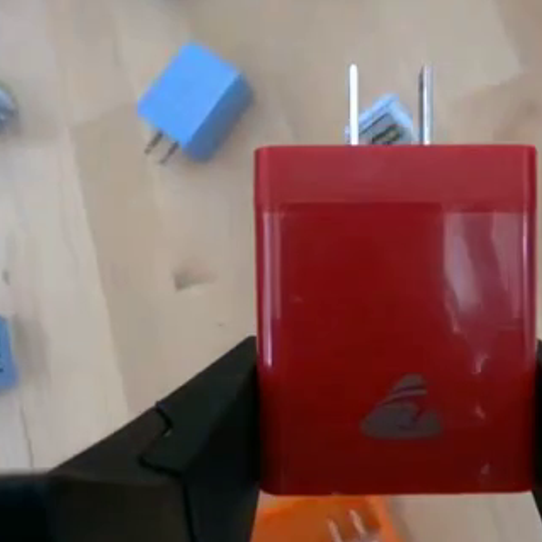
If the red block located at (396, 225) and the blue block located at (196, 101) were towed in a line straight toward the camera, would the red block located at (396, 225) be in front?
Yes.
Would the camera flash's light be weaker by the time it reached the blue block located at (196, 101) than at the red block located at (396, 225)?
Yes.
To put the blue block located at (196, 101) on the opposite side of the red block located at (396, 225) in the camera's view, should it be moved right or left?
Right.
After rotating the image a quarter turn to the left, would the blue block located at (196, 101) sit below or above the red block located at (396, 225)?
Below.
